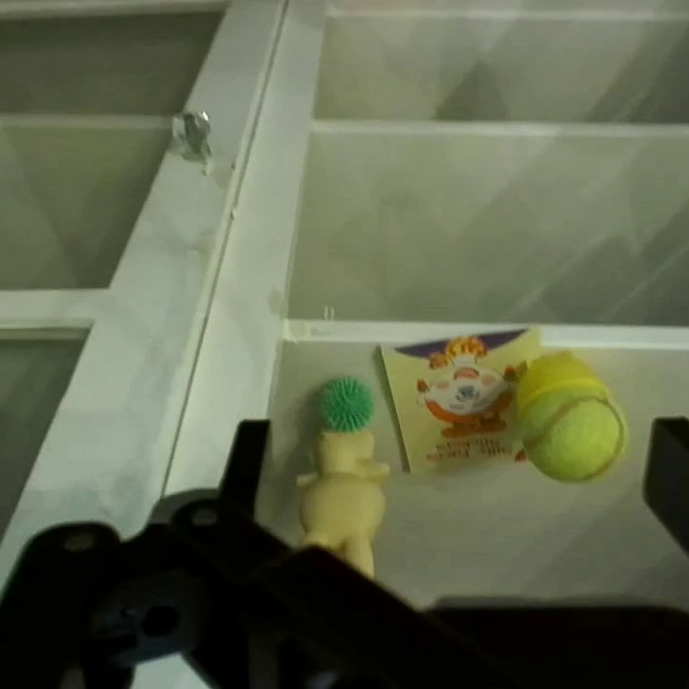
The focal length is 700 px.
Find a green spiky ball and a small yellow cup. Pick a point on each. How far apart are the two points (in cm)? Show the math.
Green spiky ball: at (345, 403), depth ≈ 47.0 cm
Small yellow cup: at (559, 376), depth ≈ 44.0 cm
Offset across the image ≈ 13.4 cm
Depth offset = 47.0 - 44.0 = 3.0 cm
Total distance = sqrt(offset across the image^2 + depth offset^2) = sqrt(13.4^2 + 3.0^2) = 13.7 cm
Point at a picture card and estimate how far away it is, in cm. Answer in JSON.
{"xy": [452, 421], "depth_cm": 51.5}
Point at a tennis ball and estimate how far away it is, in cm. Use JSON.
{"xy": [574, 436], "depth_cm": 41.3}
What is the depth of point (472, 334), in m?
0.450
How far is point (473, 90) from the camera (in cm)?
91.0
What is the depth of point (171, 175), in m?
0.516
